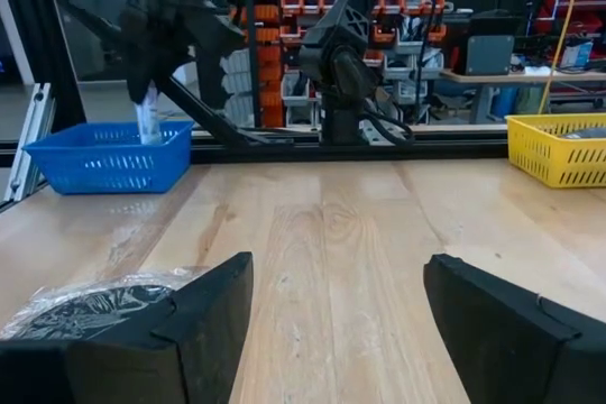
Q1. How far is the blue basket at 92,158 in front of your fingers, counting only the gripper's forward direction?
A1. roughly 26.8 cm

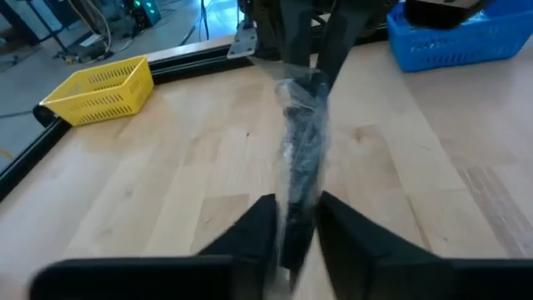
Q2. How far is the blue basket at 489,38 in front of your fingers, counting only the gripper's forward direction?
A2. roughly 23.9 cm

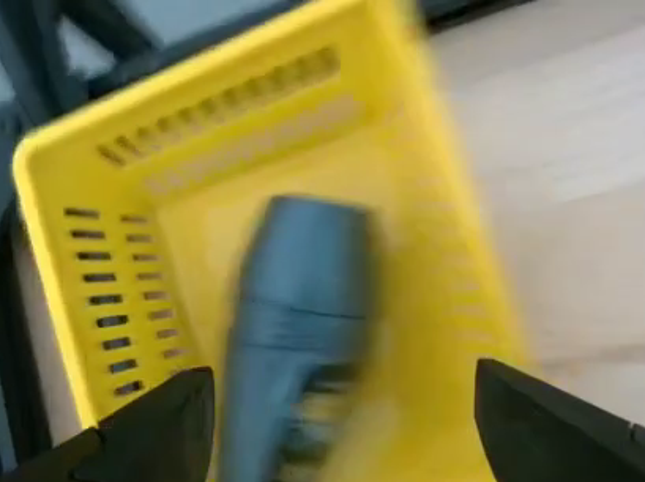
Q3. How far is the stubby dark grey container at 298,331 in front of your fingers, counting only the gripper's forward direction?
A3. roughly 3.1 cm

